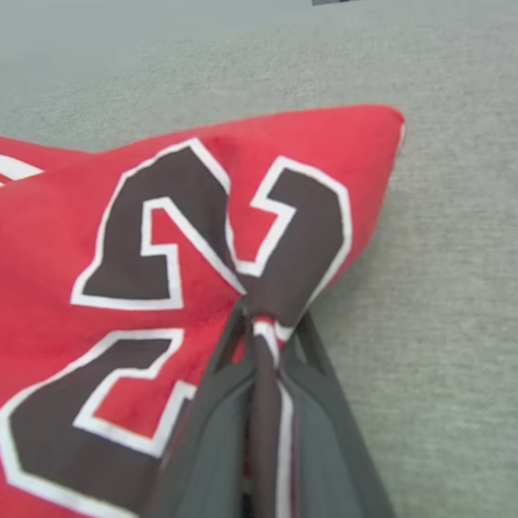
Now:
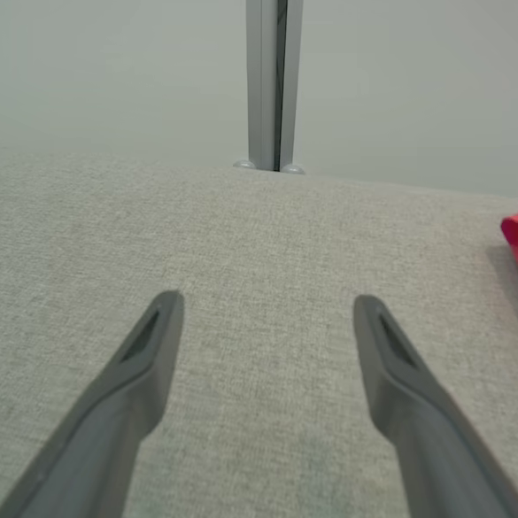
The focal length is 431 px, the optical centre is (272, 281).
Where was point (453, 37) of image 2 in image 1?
out of view
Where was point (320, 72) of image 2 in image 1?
out of view
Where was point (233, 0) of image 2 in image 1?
out of view
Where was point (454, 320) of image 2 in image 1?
out of view
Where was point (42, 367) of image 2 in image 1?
hidden
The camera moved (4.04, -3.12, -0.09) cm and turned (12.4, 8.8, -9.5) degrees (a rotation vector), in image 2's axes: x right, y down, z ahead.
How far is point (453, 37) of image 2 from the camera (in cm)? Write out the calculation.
In image 1: out of view, so can't triangulate
Estimated depth: about 46.2 cm
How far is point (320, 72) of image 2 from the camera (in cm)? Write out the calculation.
In image 1: out of view, so can't triangulate
Estimated depth: about 51.6 cm
